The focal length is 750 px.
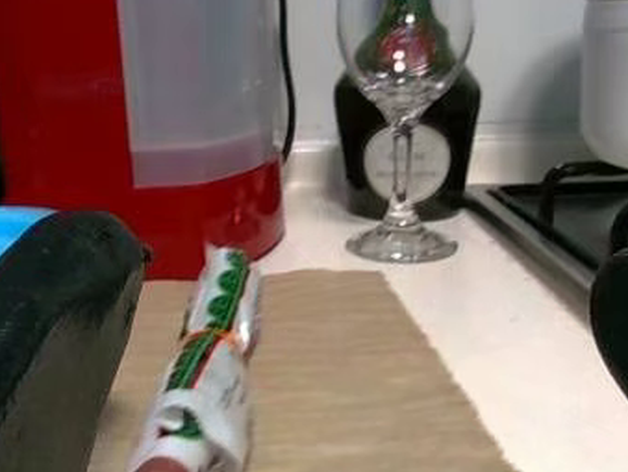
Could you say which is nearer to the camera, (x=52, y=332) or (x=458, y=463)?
(x=52, y=332)

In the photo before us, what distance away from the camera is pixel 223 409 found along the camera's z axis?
0.20m

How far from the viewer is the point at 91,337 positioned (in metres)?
0.08

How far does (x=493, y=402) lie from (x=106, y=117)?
0.22 m

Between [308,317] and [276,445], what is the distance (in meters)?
0.11

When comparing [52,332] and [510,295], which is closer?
[52,332]

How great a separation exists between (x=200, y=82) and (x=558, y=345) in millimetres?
206

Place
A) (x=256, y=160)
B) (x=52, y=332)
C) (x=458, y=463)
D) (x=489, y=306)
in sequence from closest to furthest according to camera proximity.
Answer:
(x=52, y=332) → (x=458, y=463) → (x=489, y=306) → (x=256, y=160)

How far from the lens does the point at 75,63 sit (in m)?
0.35

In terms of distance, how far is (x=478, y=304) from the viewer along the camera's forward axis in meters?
0.35

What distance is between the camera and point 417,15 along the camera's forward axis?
40.1 cm

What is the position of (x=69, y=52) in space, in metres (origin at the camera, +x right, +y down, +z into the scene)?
(-0.115, -0.086, 0.351)

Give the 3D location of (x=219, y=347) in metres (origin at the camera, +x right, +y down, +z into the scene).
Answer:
(-0.030, 0.035, 0.239)

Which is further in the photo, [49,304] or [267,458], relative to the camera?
[267,458]

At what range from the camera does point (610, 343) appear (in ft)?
0.33

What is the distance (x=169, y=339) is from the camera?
0.31 metres

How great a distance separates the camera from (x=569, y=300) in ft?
1.16

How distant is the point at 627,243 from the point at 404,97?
0.462ft

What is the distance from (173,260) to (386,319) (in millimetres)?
117

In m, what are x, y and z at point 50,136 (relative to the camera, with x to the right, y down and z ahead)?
(-0.127, -0.048, 0.361)

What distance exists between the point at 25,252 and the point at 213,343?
16.1 cm

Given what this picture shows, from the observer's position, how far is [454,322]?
32.8cm

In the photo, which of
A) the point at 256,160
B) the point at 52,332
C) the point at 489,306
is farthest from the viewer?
the point at 256,160
